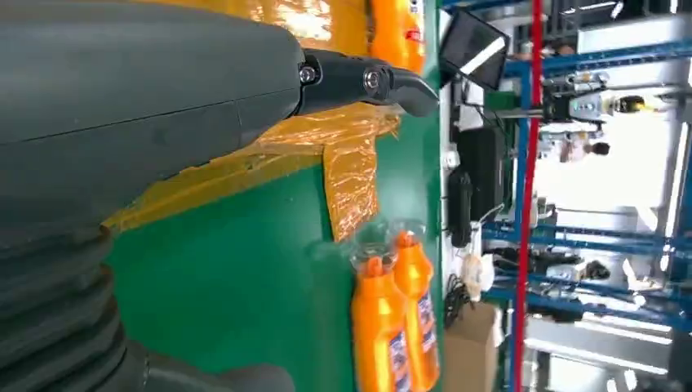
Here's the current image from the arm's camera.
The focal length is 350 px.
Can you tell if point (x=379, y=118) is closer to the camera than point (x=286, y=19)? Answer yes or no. No
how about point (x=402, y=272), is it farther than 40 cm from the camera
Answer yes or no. Yes
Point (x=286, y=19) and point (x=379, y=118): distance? Approximately 20.5 cm
